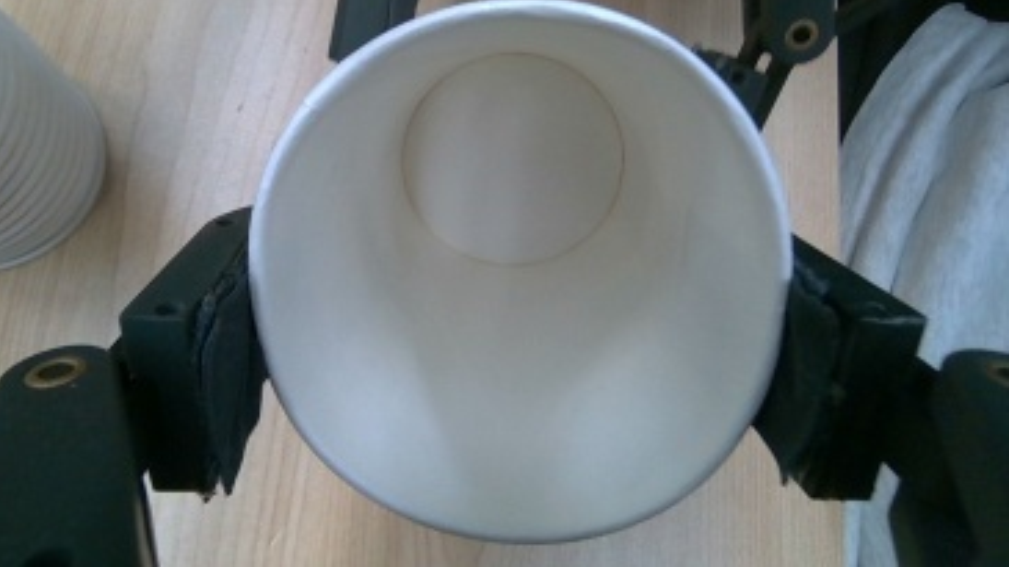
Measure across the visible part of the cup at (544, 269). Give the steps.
Physical span ≈ 7.0 cm
Edge pixels: (250, 269), (789, 269)
Span in pixels = 789 - 250 = 539 px
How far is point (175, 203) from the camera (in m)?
0.19
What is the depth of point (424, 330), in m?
0.11
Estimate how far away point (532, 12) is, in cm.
6.5
